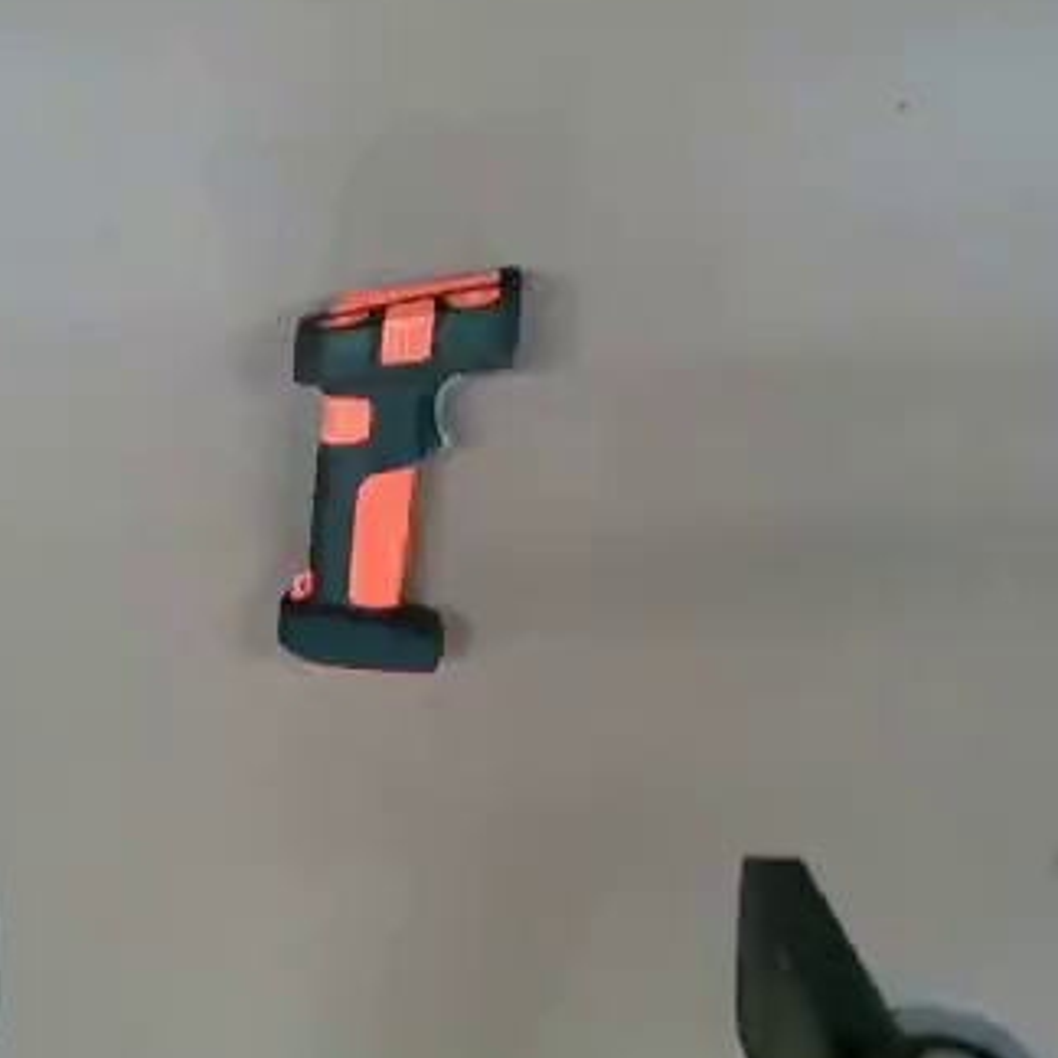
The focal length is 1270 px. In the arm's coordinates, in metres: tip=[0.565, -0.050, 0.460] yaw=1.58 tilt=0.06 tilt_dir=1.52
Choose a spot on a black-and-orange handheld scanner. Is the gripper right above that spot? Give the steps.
Black-and-orange handheld scanner: at (380, 351)
Spot straight below the gripper: (384, 455)
Gap right in the picture ~ -0.001 m
Gap up in the picture ~ 0.048 m
Picture right, in the arm's axes = (cos(yaw), sin(yaw)) = (cos(1.58), sin(1.58)) = (-0.009, 1.000)
Picture up, in the arm's axes = (-sin(yaw), cos(yaw)) = (-1.000, -0.009)
Move = gap right * picture right + gap up * picture up = -0.001 * (-0.009, 1.000) + 0.048 * (-1.000, -0.009) = (-0.048, -0.001) m
Goal = tip + move = (0.565, -0.050) + (-0.048, -0.001) = (0.517, -0.051) m
Distance to move = sqrt((-0.048)**2 + (-0.001)**2) = 0.048 m
Lined up (within 0.02 m)? 0.048 >= 0.02, so no
